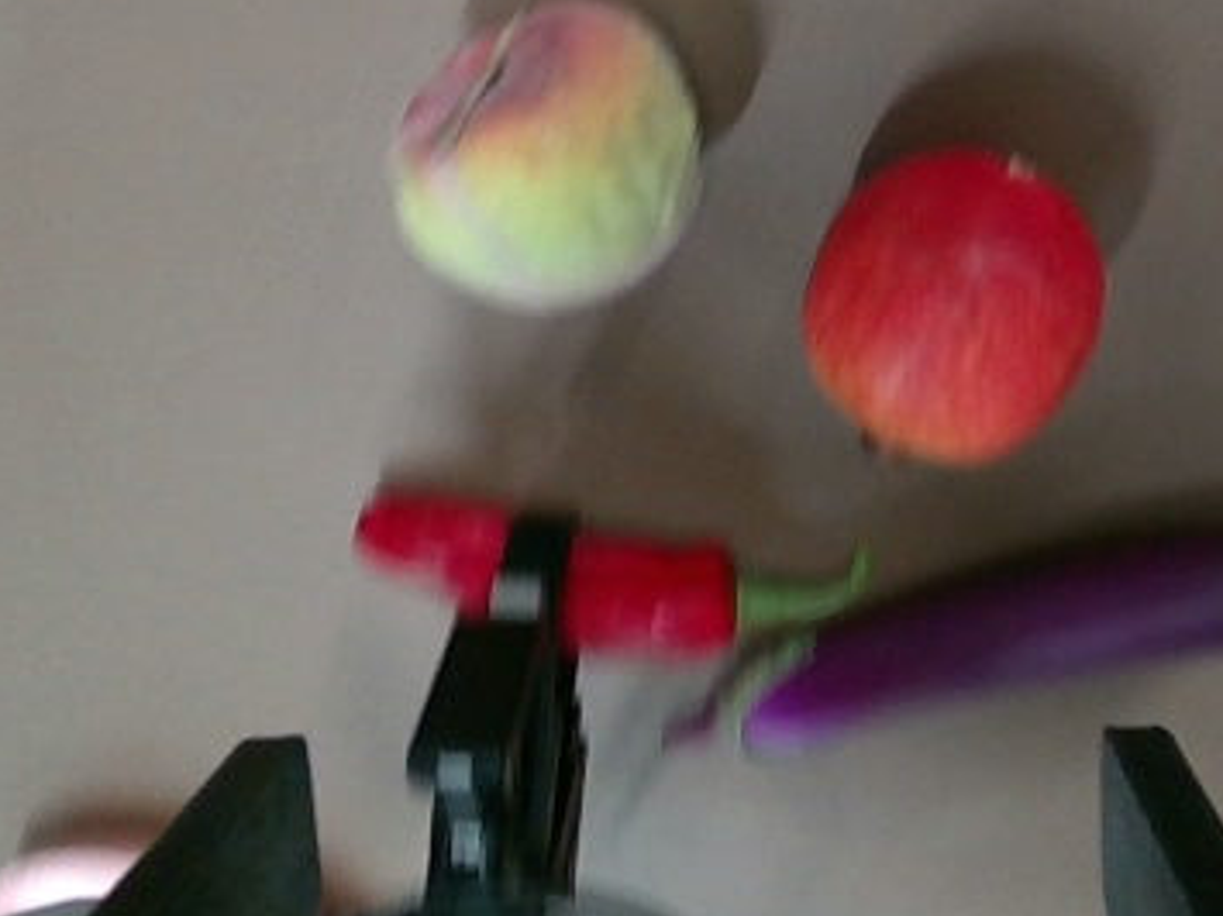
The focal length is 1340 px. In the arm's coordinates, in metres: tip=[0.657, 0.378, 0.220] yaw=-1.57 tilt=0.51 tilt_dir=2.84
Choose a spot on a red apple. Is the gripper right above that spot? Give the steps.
Red apple: at (952, 297)
Going straight down, the gripper lands at: (883, 24)
Gap right in the picture ≈ 0.023 m
Gap up in the picture ≈ -0.041 m
Picture right, in the arm's axes = (cos(yaw), sin(yaw)) = (cos(-1.57), sin(-1.57)) = (0.001, -1.000)
Picture up, in the arm's axes = (-sin(yaw), cos(yaw)) = (1.000, 0.001)
Move = gap right × picture right + gap up × picture up = 0.023 × (0.001, -1.000) + (-0.041) × (1.000, 0.001) = (-0.041, -0.023) m
New position = tip + move = (0.657, 0.378) + (-0.041, -0.023) = (0.616, 0.355) m
Distance to move = √((-0.041)² + (-0.023)²) = 0.047 m
Lined up (within 0.02 m)? 0.047 ≥ 0.02, so no
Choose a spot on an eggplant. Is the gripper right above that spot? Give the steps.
Eggplant: at (1183, 590)
Going straight down, the gripper lands at: (883, 24)
Gap right in the picture ≈ 0.097 m
Gap up in the picture ≈ -0.161 m
Picture right, in the arm's axes = (cos(yaw), sin(yaw)) = (cos(-1.57), sin(-1.57)) = (0.001, -1.000)
Picture up, in the arm's axes = (-sin(yaw), cos(yaw)) = (1.000, 0.001)
Move = gap right × picture right + gap up × picture up = 0.097 × (0.001, -1.000) + (-0.161) × (1.000, 0.001) = (-0.161, -0.097) m
New position = tip + move = (0.657, 0.378) + (-0.161, -0.097) = (0.496, 0.281) m
Distance to move = √((-0.161)² + (-0.097)²) = 0.188 m
Lined up (within 0.02 m)? 0.188 ≥ 0.02, so no
